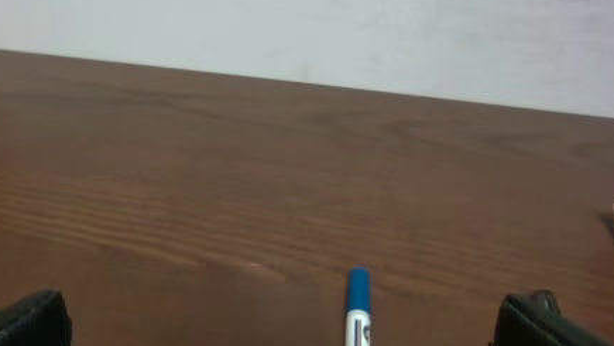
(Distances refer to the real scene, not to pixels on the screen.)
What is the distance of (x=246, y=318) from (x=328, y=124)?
284 millimetres

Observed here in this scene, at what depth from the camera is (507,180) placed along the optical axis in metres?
0.46

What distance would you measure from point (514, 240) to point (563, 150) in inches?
7.80

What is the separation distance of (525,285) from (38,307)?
33.8cm

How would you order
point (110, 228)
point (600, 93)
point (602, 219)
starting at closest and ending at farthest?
1. point (110, 228)
2. point (602, 219)
3. point (600, 93)

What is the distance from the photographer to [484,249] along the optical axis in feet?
1.23

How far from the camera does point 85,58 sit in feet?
2.16

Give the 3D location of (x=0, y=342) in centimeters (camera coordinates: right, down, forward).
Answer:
(-5.0, 2.8, 7.2)

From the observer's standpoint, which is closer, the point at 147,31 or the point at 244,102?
the point at 244,102

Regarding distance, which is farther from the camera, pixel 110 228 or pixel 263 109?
pixel 263 109

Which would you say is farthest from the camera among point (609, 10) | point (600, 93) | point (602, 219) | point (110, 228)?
point (600, 93)

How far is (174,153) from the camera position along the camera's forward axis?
0.46m

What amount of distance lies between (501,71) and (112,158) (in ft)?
1.56

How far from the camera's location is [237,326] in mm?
291

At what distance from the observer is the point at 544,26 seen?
554mm

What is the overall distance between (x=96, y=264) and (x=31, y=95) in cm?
33.3

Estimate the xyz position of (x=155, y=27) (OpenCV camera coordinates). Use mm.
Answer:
(-211, -203, 618)

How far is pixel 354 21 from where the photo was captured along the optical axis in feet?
1.90

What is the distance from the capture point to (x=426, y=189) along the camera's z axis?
436 mm

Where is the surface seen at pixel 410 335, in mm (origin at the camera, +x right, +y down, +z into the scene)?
(65, 103, 298)

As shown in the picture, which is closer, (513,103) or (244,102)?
(244,102)

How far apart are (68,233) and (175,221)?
0.269ft

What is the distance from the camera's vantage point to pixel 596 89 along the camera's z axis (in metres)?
0.59
